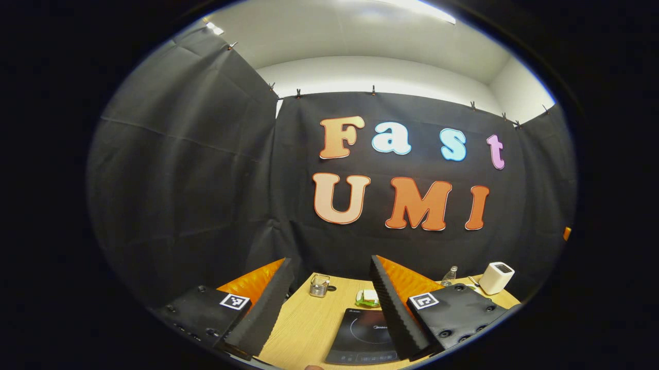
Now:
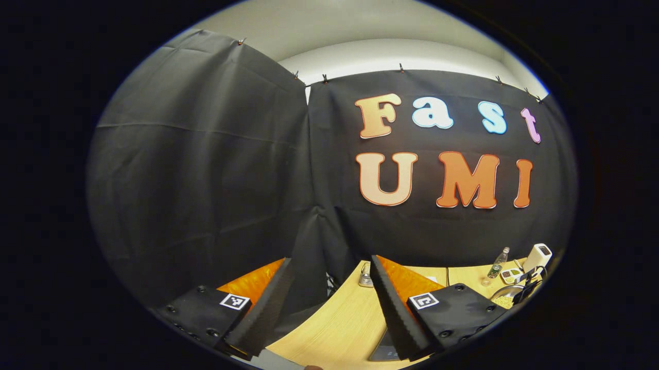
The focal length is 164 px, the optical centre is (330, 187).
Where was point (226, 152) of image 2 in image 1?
[193, 161]
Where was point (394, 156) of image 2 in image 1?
[349, 178]
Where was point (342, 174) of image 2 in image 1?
[299, 190]
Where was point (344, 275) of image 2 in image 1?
[296, 285]
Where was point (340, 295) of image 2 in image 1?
[291, 303]
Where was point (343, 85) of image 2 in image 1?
[313, 103]
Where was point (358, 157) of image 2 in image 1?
[315, 176]
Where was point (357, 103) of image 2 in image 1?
[322, 122]
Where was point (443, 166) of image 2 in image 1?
[394, 190]
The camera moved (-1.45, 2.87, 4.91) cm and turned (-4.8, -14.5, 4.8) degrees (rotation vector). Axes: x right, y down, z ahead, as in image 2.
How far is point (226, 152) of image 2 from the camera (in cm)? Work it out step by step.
Same point in image 1: (193, 161)
Lens distortion: too large to triangulate
Depth ~ 49.8 cm
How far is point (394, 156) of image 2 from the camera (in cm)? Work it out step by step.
Same point in image 1: (349, 178)
Lens distortion: too large to triangulate
Depth ~ 79.2 cm
